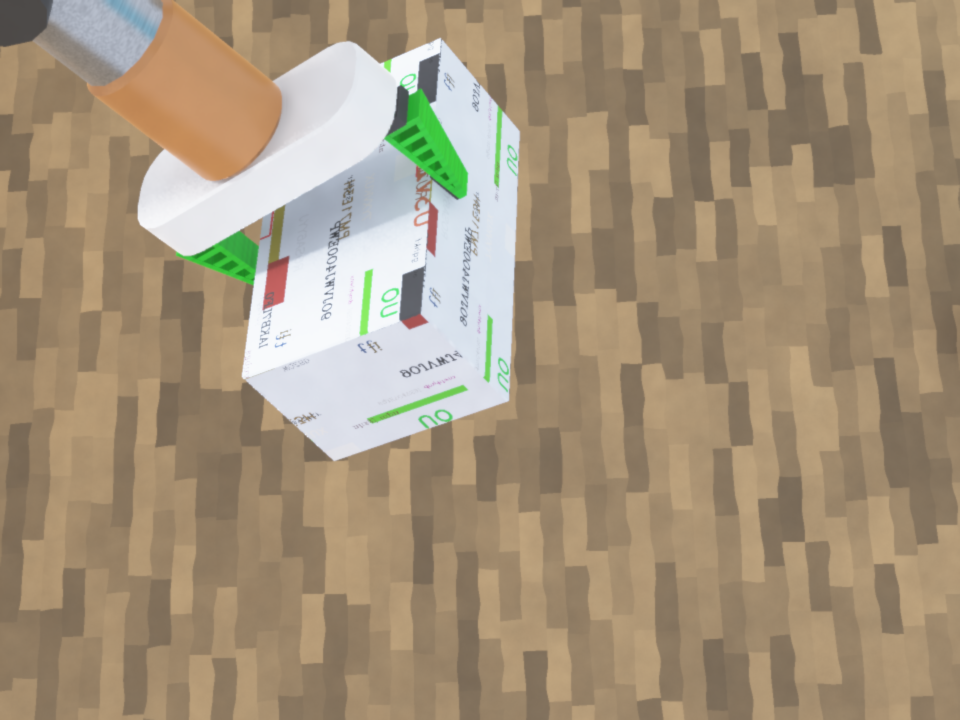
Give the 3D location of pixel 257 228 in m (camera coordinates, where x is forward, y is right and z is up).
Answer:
(2.371, -0.225, 0.133)

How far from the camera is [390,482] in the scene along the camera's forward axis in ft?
7.353

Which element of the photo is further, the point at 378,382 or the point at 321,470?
the point at 321,470

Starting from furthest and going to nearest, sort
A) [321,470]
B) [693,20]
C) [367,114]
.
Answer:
[693,20] > [321,470] > [367,114]

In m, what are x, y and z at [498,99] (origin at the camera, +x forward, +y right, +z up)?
(2.428, 0.019, 0.269)

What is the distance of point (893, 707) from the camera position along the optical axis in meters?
2.124

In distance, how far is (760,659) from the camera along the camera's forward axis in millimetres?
2149

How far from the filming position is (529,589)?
2.188 metres

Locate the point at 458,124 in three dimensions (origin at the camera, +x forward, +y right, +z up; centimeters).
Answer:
(102.8, -0.9, 10.3)

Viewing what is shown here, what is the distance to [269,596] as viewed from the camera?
2.194 meters

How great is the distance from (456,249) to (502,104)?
1455 mm

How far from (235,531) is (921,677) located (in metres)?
0.652

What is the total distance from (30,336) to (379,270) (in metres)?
1.413

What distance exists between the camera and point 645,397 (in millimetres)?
2271

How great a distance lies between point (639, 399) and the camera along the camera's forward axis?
2.270m

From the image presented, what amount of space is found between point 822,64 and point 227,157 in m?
1.562

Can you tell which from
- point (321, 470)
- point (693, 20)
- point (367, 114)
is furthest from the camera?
point (693, 20)

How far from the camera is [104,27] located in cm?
91.0

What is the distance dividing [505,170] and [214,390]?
127.0 cm

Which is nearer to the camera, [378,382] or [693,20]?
[378,382]

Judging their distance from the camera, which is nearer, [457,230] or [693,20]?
[457,230]

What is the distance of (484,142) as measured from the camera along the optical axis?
1.046 meters

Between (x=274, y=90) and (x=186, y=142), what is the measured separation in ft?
0.146
